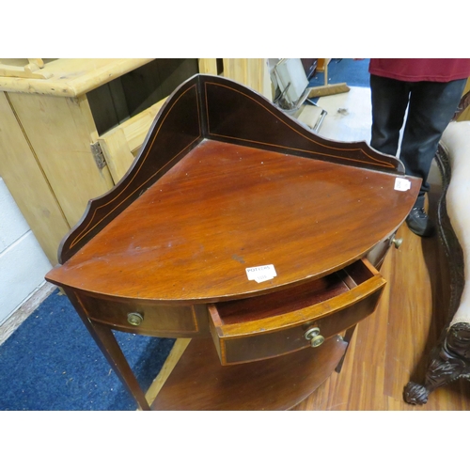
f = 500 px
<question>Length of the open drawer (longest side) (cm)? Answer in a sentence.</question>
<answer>The longest side of the open drawer is approximately 25.4 centimetres.</answer>
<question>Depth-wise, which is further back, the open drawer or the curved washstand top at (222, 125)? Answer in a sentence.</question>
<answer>Checking the open drawer against the curved washstand top at (222, 125), the farther from the camera turns out to be the curved washstand top.</answer>
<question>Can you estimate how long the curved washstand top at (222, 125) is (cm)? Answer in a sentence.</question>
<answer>From one end to the other, the curved washstand top at (222, 125) is roughly 60.6 centimetres.</answer>
